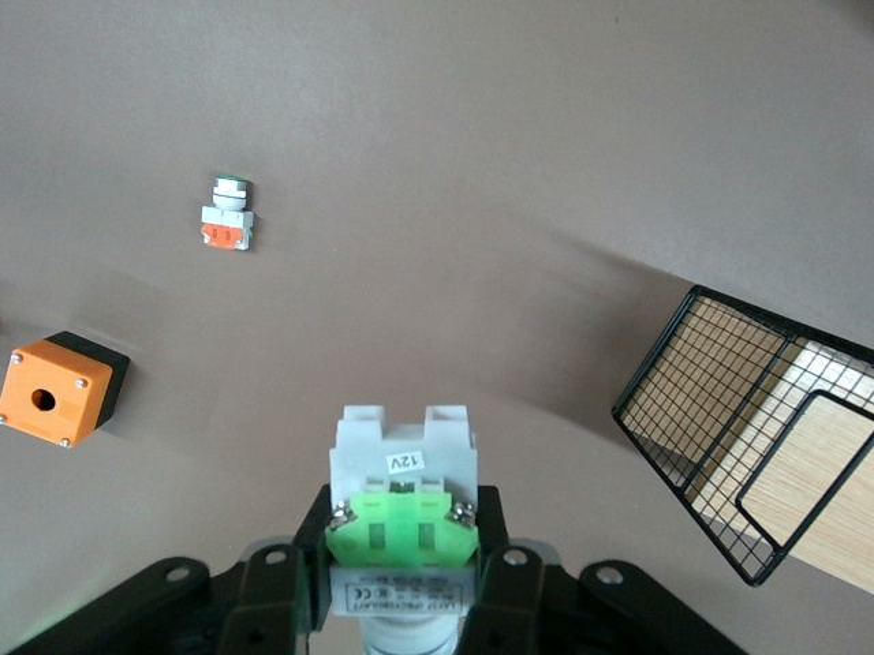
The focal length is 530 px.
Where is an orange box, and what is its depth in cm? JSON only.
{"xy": [55, 388], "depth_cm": 47.2}
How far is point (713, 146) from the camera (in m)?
0.486
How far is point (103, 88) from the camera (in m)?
0.463
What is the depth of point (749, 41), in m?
0.463
